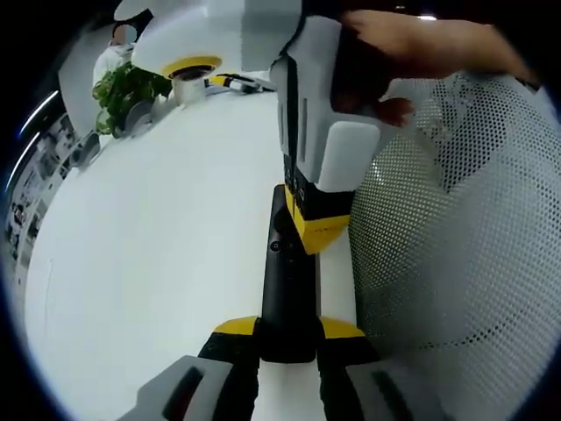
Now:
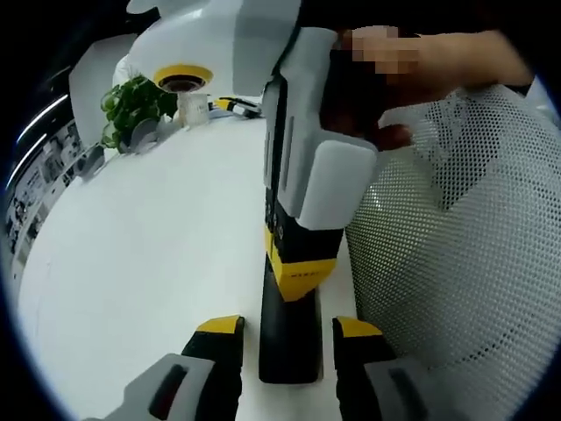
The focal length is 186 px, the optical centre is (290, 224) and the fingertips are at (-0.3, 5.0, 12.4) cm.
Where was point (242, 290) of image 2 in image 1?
[243, 283]
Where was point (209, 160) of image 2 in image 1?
[207, 138]
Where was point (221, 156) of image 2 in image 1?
[219, 134]
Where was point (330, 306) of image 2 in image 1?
[331, 281]
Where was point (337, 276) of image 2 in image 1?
[341, 245]
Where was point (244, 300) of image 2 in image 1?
[246, 291]
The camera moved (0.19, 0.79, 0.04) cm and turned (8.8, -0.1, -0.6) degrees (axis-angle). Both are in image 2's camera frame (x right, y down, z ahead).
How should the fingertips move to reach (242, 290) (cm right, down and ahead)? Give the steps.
In image 1: (243, 283)
Lens distortion: too large to triangulate
Depth ≈ 13.9 cm
Right of the camera ≈ -3.9 cm
Down from the camera ≈ 5.3 cm
Offset = (right, down, depth) − fingertips = (-3.9, 5.3, 13.9) − (-0.3, 5.0, 12.4) = (-3.6, 0.3, 1.5) cm
If I closed now, would that point be between the fingertips? maybe
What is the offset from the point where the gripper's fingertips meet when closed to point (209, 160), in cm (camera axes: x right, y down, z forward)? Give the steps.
In image 1: (207, 138)
Lens distortion: too large to triangulate
Depth ≈ 28.4 cm
Right of the camera ≈ -14.1 cm
Down from the camera ≈ -11.1 cm
Offset = (right, down, depth) − fingertips = (-14.1, -11.1, 28.4) − (-0.3, 5.0, 12.4) = (-13.8, -16.1, 16.0) cm
If I closed now, would that point be between the fingertips? no
